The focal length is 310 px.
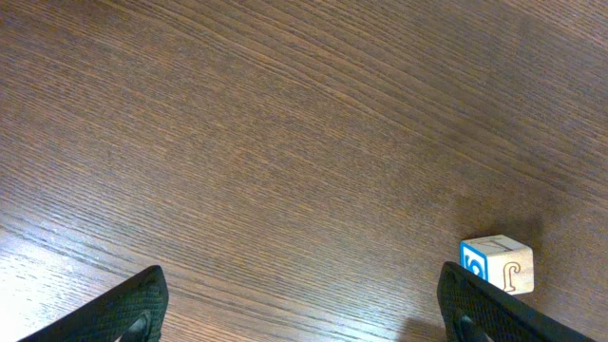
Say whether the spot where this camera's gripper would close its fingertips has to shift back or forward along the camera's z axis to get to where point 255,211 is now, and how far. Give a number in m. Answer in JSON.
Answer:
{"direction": "forward", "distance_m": 0.114}

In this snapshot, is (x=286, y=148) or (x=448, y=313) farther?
(x=286, y=148)

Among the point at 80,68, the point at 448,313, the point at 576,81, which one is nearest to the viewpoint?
the point at 448,313

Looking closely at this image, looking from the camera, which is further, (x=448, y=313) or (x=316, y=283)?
(x=316, y=283)

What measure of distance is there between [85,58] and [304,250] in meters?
0.188

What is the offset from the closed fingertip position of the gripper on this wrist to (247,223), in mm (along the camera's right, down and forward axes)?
(-38, 2, 115)

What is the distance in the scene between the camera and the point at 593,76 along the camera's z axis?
0.217 m

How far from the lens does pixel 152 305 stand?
87 millimetres

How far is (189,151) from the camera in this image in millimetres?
202

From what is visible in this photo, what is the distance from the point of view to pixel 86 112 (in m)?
0.195

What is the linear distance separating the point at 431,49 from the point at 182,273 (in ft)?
0.745

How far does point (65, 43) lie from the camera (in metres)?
0.190

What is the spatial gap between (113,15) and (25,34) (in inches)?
2.13

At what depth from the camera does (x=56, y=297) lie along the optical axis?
20.6 cm

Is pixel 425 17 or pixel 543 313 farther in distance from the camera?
pixel 543 313

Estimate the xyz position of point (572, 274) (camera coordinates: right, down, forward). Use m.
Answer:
(0.203, 0.078, 0.232)

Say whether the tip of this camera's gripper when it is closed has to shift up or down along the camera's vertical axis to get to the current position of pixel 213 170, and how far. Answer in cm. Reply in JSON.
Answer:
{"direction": "up", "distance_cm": 3.5}

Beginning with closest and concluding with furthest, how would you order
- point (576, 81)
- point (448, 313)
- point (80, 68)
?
point (448, 313) → point (80, 68) → point (576, 81)

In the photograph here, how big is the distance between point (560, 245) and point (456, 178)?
0.099m

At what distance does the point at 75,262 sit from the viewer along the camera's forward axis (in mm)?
205

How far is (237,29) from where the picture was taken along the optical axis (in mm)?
197

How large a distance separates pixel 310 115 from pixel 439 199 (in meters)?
0.109

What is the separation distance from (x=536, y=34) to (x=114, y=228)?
0.316 metres

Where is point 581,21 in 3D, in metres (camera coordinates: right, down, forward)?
(0.192, -0.104, 0.212)

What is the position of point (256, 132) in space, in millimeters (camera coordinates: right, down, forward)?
(-32, -26, 204)

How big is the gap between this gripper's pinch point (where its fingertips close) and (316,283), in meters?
0.131

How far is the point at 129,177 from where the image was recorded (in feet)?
0.660
